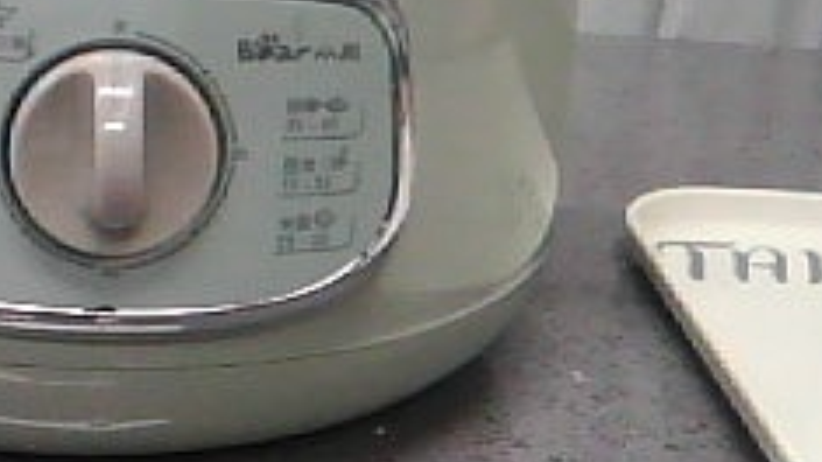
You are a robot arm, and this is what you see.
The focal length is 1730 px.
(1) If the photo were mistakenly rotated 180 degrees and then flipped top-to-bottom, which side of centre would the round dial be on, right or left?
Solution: right
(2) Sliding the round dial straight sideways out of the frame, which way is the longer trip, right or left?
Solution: right
